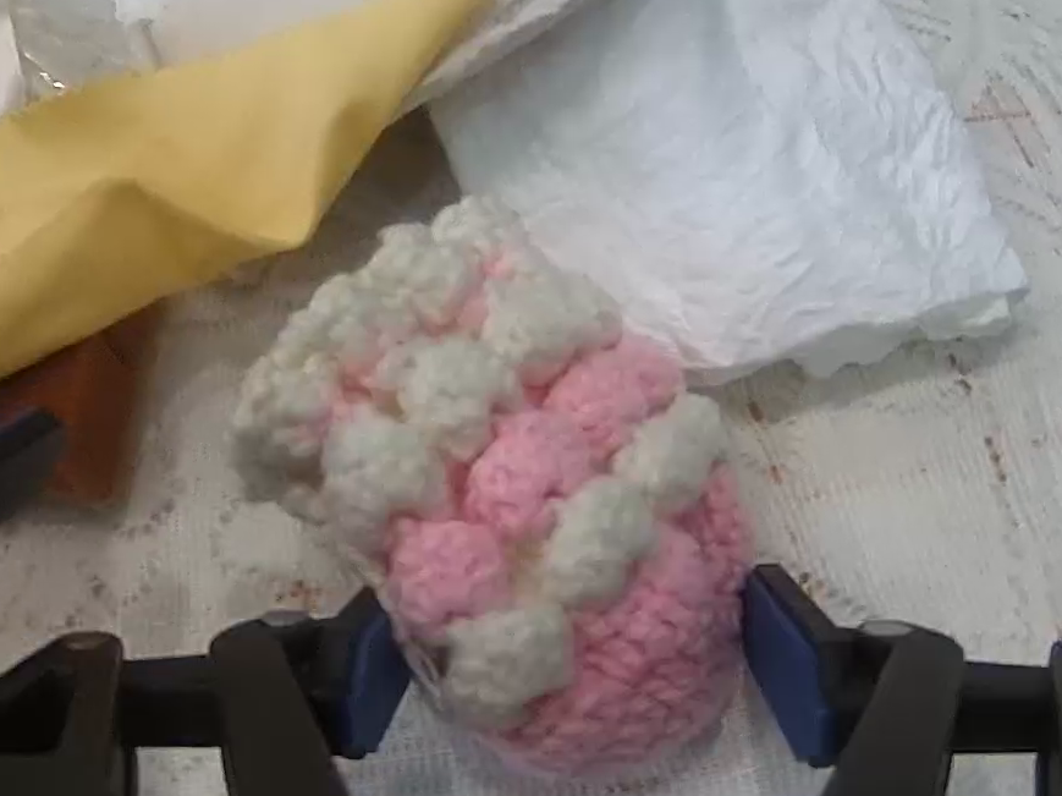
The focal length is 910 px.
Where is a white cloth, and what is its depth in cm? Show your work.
Pixel: (735, 141)
Endpoints: (595, 5), (890, 351)
Apparent span = sqrt((890 - 595)**2 + (351 - 5)**2) = 455 px
True span ~ 9.6 cm
Depth = focal length * true span / apparent span = 910 * 9.6 / 455 = 19.2 cm
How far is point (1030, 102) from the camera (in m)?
0.23
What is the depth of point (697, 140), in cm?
18.5
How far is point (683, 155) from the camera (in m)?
0.18
